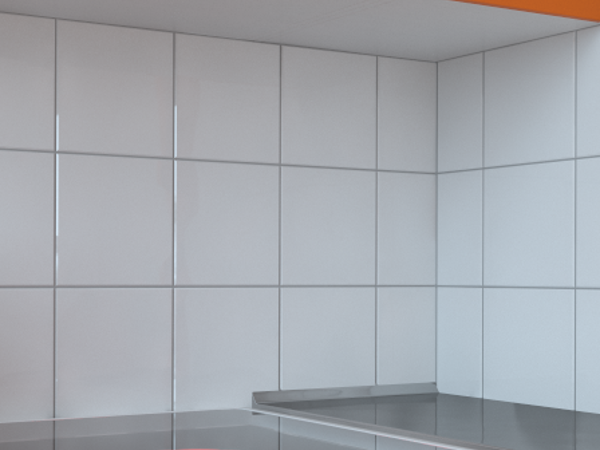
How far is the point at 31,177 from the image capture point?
1.60 m

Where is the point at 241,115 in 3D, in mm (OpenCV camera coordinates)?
(-89, -164, 1796)

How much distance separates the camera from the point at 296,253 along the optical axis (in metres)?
1.85

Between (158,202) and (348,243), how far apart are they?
0.35 metres

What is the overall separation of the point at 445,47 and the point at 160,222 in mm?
539

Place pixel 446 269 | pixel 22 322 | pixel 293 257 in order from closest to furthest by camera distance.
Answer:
pixel 22 322 → pixel 293 257 → pixel 446 269

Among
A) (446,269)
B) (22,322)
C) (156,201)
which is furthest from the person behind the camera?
(446,269)

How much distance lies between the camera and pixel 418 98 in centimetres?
200

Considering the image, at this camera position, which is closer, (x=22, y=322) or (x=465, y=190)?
(x=22, y=322)

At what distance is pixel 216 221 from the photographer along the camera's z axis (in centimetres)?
177

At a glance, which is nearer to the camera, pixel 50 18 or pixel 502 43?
pixel 50 18

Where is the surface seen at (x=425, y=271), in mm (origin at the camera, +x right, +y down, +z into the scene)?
(205, 77, 1992)

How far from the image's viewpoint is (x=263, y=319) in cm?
181

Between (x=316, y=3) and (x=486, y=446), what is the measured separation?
608 millimetres

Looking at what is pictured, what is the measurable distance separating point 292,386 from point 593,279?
469 mm

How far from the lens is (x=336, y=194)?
1.89 metres

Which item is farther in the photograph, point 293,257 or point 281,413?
point 293,257

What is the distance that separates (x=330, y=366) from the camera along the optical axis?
1.88 m

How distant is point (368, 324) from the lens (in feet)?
6.31

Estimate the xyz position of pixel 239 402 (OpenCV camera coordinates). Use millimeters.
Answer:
(-92, 267, 1778)

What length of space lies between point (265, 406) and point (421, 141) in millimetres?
532

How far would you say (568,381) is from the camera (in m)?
1.76

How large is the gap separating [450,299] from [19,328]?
2.42 feet
